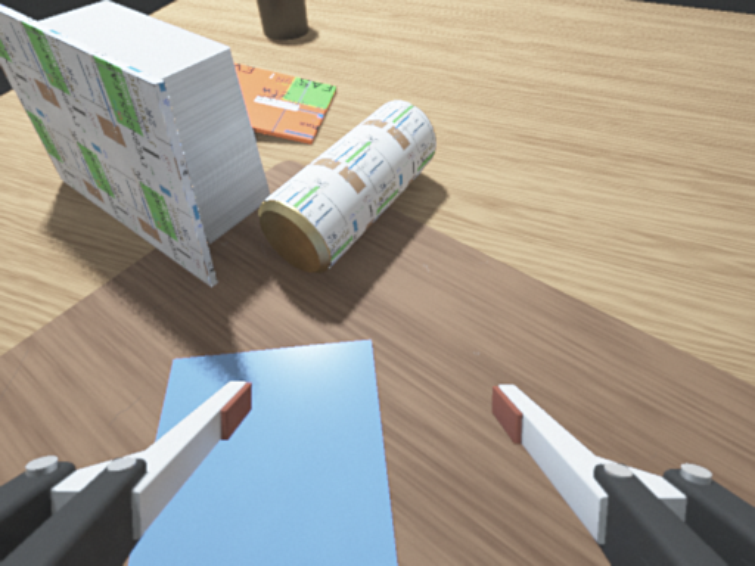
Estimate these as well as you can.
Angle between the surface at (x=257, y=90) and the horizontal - 8°
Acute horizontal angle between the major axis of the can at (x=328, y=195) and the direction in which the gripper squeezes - 57°
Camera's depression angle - 53°
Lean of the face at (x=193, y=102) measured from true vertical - 0°
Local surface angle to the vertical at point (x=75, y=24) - 90°
